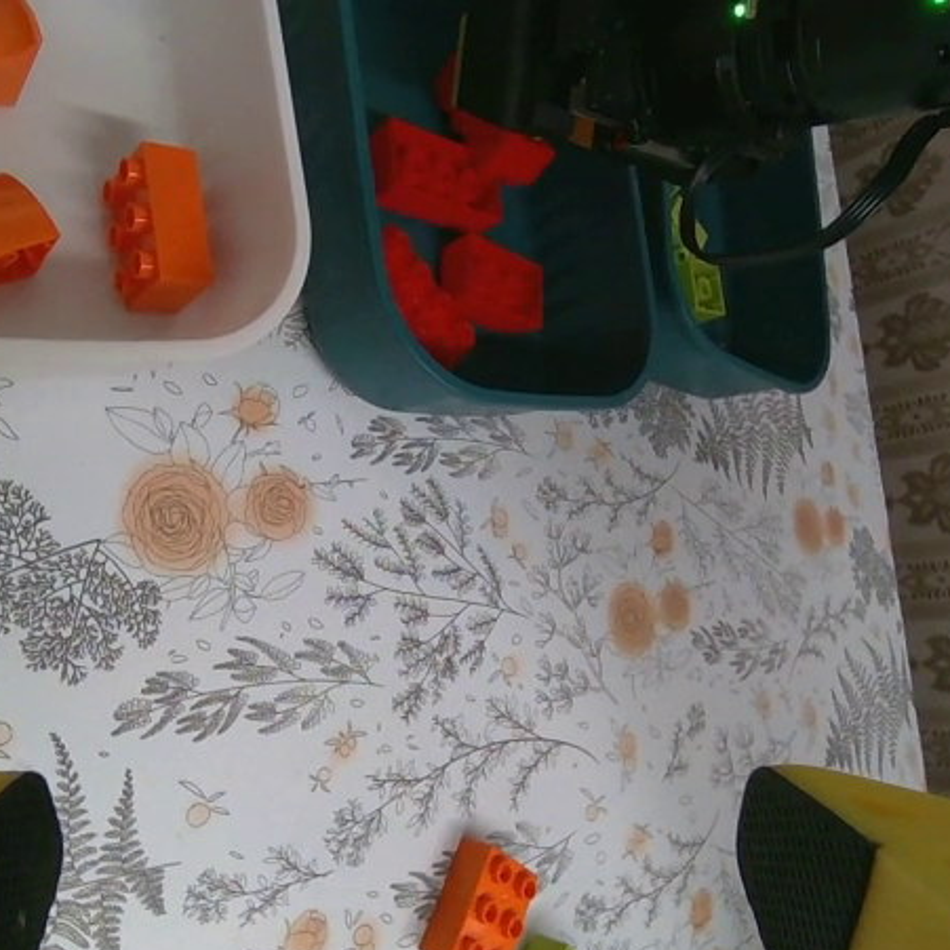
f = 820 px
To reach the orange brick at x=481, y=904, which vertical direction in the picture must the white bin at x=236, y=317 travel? down
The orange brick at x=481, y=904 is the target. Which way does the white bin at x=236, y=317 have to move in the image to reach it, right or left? right
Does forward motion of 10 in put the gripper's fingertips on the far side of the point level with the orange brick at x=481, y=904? yep
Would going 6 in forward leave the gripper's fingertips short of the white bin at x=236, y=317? yep
